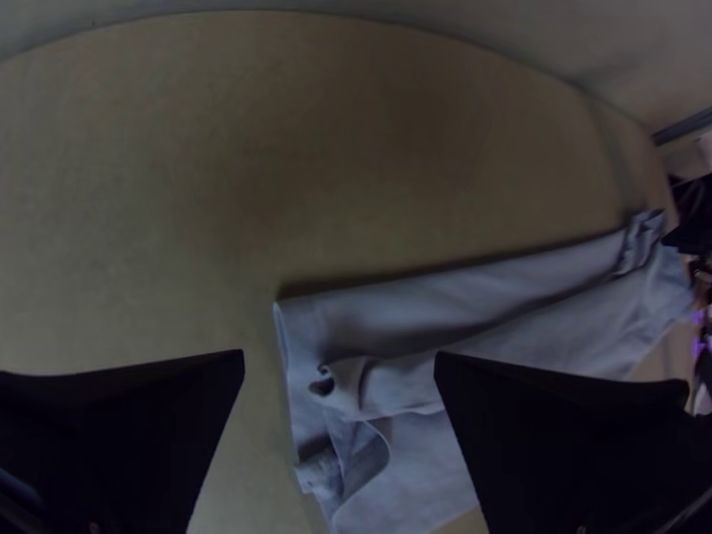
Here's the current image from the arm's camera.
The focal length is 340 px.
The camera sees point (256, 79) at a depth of 20 centimetres.
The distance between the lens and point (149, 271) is 16 centimetres.
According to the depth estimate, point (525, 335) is 24 centimetres from the camera.
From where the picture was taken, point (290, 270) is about 19 centimetres away.
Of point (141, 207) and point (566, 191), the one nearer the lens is point (141, 207).
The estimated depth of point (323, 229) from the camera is 20 centimetres.
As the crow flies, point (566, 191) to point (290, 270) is 31 centimetres.
